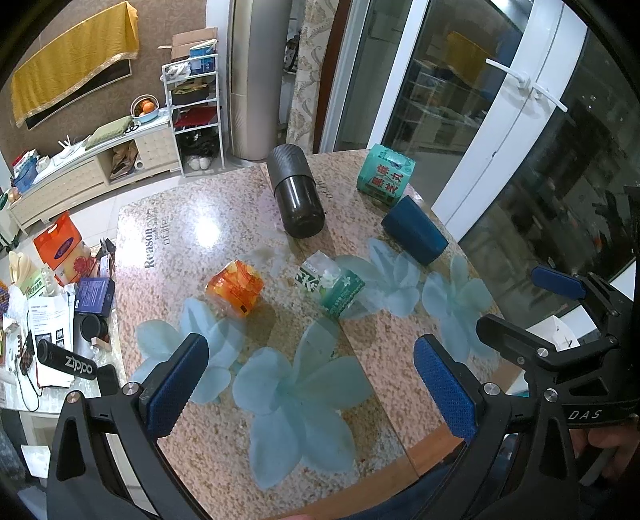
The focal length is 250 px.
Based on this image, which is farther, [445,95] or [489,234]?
[445,95]

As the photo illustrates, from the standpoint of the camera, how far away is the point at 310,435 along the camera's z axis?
259 mm

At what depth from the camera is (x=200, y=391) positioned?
0.265 m

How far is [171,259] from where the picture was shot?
354 mm

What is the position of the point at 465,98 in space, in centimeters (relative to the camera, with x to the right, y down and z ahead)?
(151.3, -168.1, 168.3)

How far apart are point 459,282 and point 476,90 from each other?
255.9 cm

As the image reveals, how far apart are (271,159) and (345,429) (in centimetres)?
45.4

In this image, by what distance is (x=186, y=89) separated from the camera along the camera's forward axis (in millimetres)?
1022

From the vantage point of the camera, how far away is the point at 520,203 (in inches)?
40.23

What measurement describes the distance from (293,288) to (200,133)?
163.5cm

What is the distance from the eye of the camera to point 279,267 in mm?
378

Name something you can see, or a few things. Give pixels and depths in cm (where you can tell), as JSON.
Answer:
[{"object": "cluttered side table", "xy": [48, 320]}, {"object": "dark blue cup", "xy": [414, 236], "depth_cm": 39.5}]

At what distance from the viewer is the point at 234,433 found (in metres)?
0.245

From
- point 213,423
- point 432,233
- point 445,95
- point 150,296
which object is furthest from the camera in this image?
point 445,95

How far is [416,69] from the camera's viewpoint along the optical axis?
743mm

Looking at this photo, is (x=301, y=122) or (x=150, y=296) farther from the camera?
(x=301, y=122)

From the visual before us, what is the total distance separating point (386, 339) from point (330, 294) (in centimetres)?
11.8

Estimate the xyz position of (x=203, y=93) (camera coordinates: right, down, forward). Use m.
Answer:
(-0.659, -1.019, 1.077)
